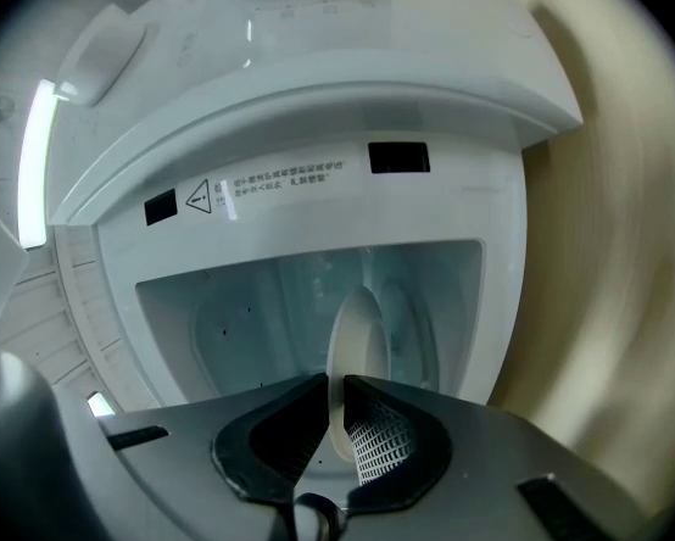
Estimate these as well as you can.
Going straight from the spot at pixel x=483, y=256 to the printed label near x=272, y=183 covers 9 cm.
The distance from the camera to the printed label near x=272, y=183 is 6 cm.
The spot at pixel x=362, y=244 and the spot at pixel x=206, y=227 sit about 6 cm from each other.
By my estimate, the spot at pixel x=483, y=256 is 7 cm from the camera.
The z-distance from the camera to the spot at pixel x=464, y=350 is 8 cm.
